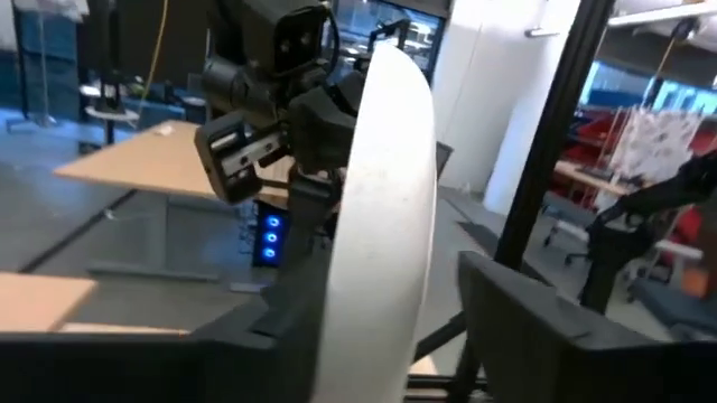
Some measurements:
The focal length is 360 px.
Pixel 134,160 — depth? Answer in a sentence.
The estimated depth of pixel 134,160 from the camera is 6.7 feet.
What depth would a depth sensor at the camera report for pixel 89,163? Answer in a sentence.
The depth of pixel 89,163 is 6.0 feet.
In three-dimensional space, how far apart are pixel 364,282 and pixel 118,243? Answer in a sentence.
Measured point to point, pixel 364,282 and pixel 118,243 are 9.2 feet apart.
pixel 109,208 further than 5 feet from cam
yes
Pixel 118,243 is how far from the camera? Answer in a sentence.
The depth of pixel 118,243 is 7.8 feet.
What depth would a depth sensor at the camera report for pixel 176,269? Answer in a sentence.
Pixel 176,269 appears at a camera distance of 7.5 feet.
From the camera's point of view, is pixel 91,207 or pixel 364,282 farther away? Answer in a sentence.
Of pixel 364,282 and pixel 91,207, the one with the larger depth is pixel 91,207.
